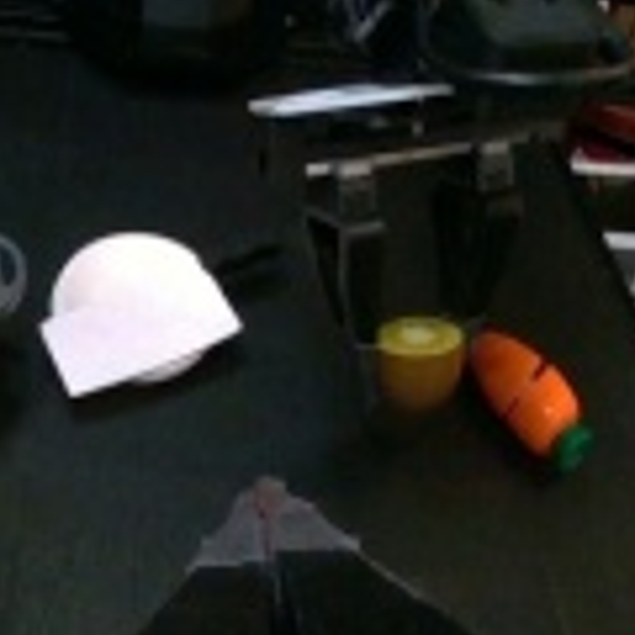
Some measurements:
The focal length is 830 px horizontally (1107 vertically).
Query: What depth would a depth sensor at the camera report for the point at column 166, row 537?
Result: 0.367 m
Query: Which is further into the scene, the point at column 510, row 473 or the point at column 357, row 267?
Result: the point at column 510, row 473
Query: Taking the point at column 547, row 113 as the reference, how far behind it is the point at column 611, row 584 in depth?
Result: 0.066 m
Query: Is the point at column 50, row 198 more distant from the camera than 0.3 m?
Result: yes
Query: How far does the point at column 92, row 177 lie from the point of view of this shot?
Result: 0.520 m
